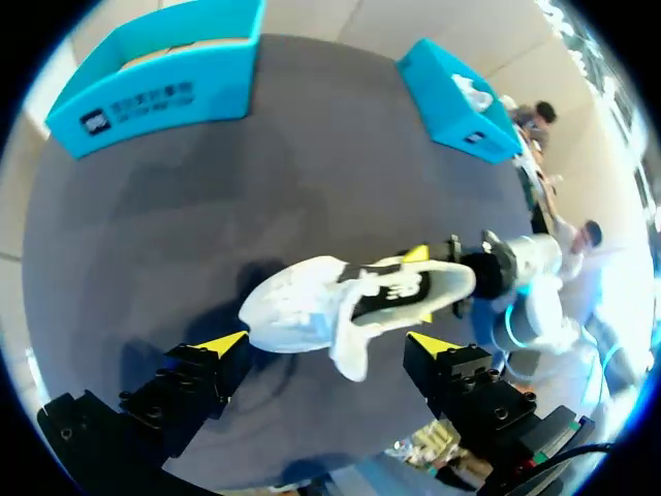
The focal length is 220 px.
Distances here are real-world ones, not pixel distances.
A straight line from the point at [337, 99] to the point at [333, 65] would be 13.2 centimeters long.
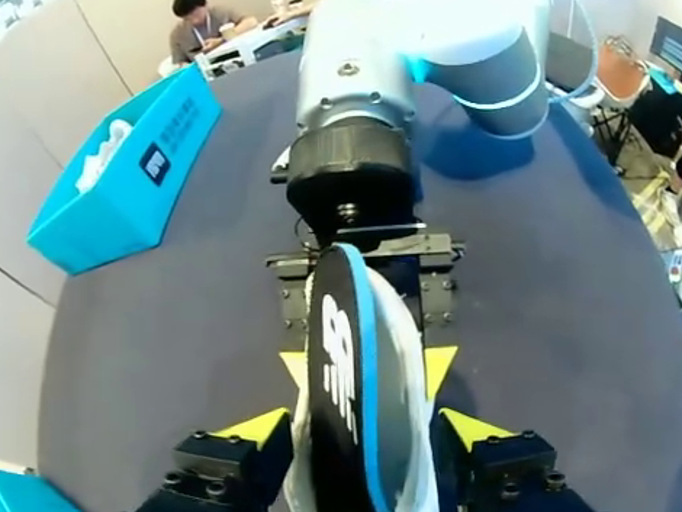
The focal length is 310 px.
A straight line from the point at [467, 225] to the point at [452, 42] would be 17.6 centimeters long.
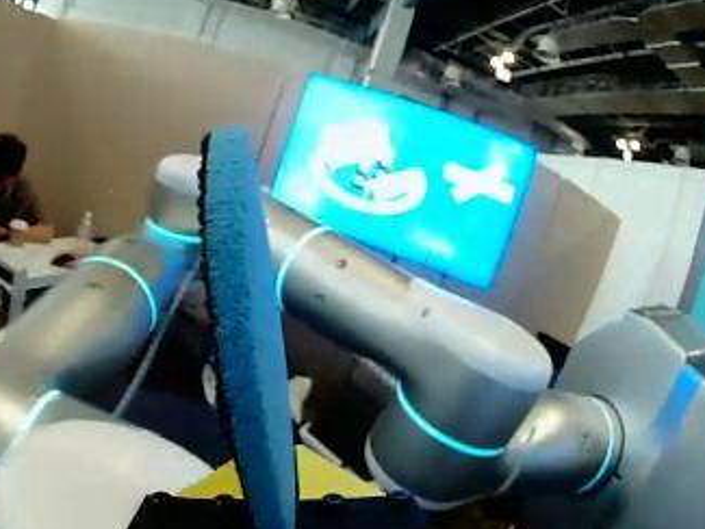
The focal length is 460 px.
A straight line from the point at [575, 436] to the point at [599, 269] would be 277.2 centimeters long.
